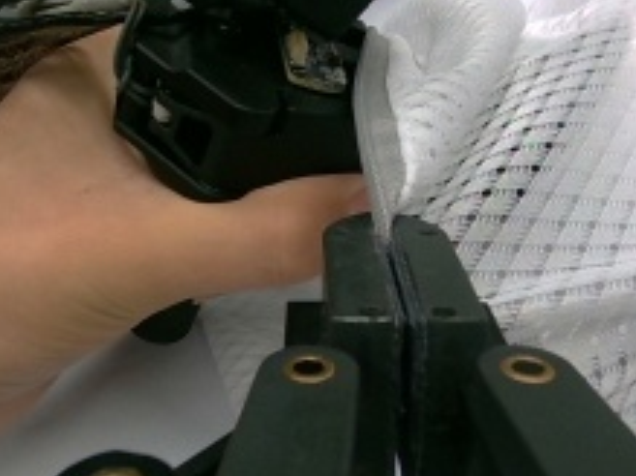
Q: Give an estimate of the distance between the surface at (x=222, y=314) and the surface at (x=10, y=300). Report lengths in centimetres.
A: Around 9.5cm
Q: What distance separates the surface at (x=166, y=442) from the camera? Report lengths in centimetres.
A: Around 19.2cm
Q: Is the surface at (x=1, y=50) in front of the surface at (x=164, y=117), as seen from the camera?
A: No
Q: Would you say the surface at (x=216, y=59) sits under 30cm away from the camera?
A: Yes
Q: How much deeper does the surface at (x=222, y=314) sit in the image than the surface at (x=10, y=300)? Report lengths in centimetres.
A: Around 8.9cm
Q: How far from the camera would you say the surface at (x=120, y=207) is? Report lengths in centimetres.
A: Around 13.8cm
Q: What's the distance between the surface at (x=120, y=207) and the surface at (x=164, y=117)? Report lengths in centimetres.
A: Around 2.2cm
